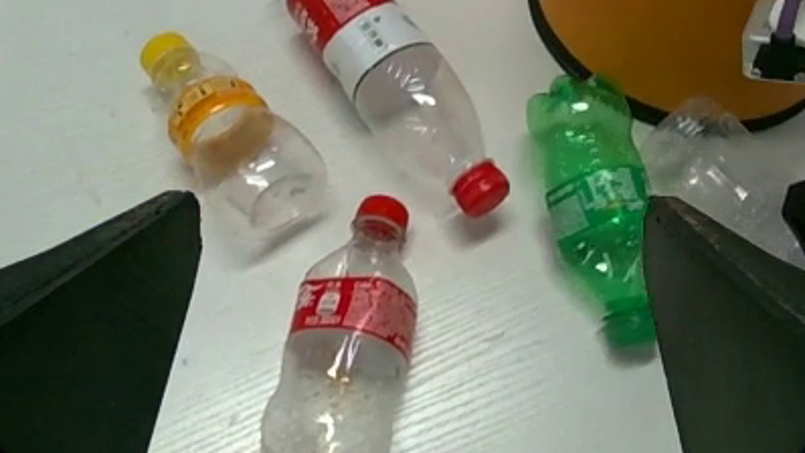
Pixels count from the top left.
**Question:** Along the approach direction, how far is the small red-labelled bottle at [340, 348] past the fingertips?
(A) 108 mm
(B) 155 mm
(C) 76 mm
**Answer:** C

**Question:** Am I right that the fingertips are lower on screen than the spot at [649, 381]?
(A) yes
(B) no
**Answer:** B

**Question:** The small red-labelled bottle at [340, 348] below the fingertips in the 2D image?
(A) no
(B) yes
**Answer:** B

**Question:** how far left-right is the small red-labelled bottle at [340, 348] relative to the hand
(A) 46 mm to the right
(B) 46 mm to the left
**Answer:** B

